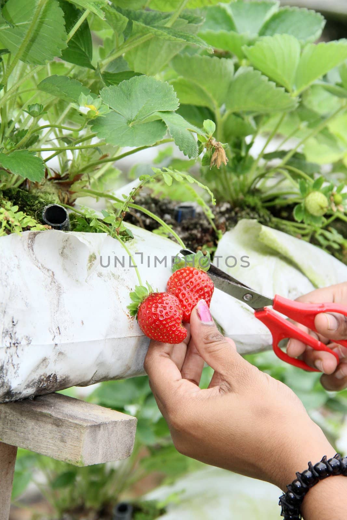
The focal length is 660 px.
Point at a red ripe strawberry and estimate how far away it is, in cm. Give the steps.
Location: (191, 286)
Edges: (183, 321), (199, 252)
Size in pixels = √((199 − 183)² + (321 − 252)²) = 71 px
True size ≈ 3.9 cm
Depth = focal length × true size / size in pixels = 660 × 3.9 / 71 = 36.3 cm
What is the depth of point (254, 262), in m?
0.458
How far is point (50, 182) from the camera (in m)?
0.402
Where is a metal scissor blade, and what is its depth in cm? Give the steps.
Location: (234, 286)
Edges: (180, 252), (266, 306)
Size in pixels = √((266 − 180)² + (306 − 252)²) = 102 px
True size ≈ 6.1 cm
Depth = focal length × true size / size in pixels = 660 × 6.1 / 102 = 39.5 cm
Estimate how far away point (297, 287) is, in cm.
46.1
